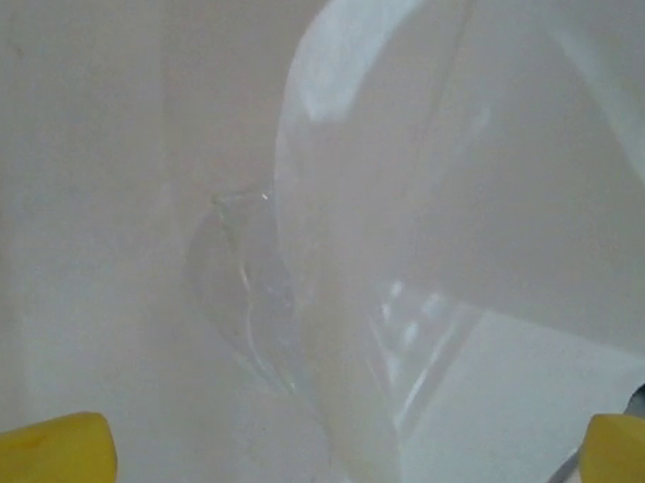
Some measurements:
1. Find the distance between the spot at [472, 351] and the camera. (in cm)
I'd say 34.2 centimeters.
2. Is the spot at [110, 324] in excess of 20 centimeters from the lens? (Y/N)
Y
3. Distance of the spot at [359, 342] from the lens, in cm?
Close to 32.3 centimeters.
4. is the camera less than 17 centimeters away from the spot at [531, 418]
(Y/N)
N
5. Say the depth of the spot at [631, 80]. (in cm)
The spot at [631, 80] sits about 41.4 centimeters away.
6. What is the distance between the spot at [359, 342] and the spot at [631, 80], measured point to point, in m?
Around 0.297 meters, point to point.
